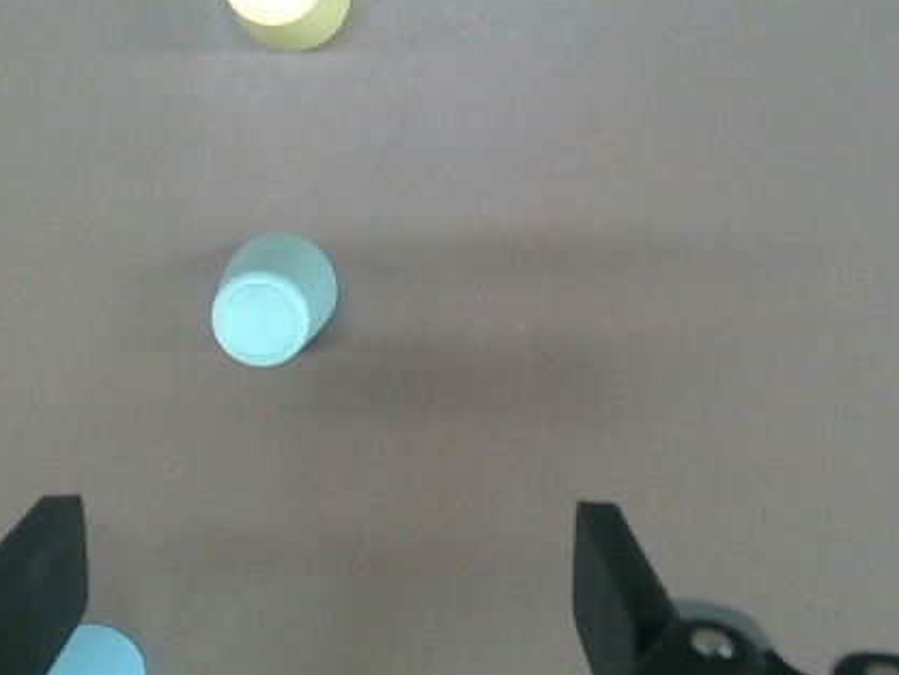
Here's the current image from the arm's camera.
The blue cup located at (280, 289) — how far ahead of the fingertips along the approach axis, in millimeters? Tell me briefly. 310 millimeters or so.
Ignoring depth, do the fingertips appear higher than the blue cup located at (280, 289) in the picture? No.
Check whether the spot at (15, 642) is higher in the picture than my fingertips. No.
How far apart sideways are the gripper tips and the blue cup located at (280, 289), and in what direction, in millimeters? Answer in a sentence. That's 50 millimeters to the left.
